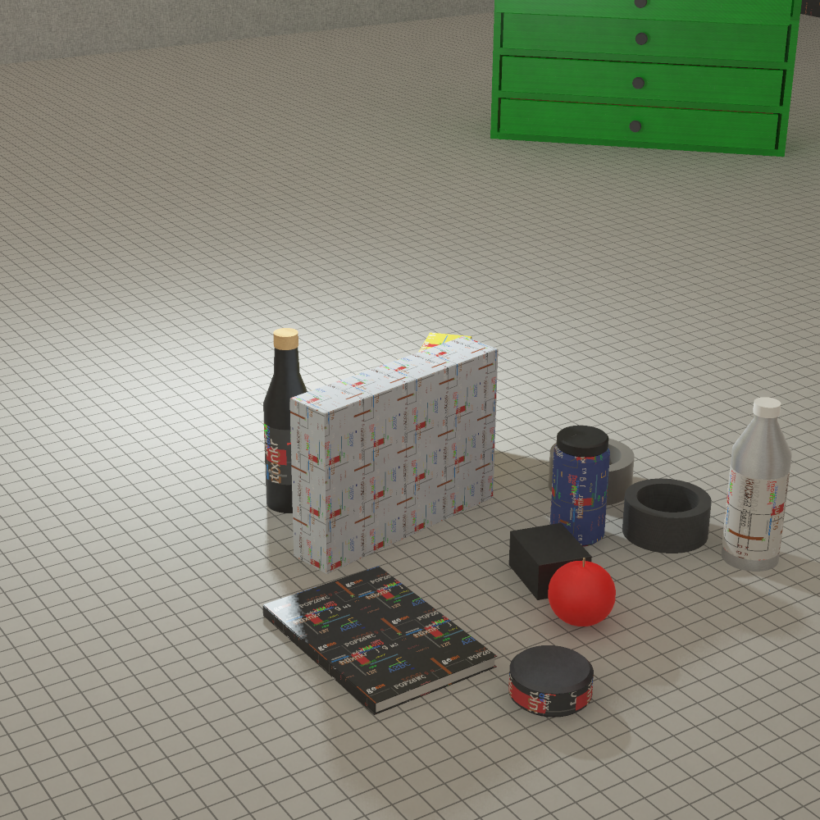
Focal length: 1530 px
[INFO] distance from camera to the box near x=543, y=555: 1.74 m
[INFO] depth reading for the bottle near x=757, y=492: 1.76 m
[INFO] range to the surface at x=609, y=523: 1.90 m
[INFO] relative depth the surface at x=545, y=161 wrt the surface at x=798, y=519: 1.55 m
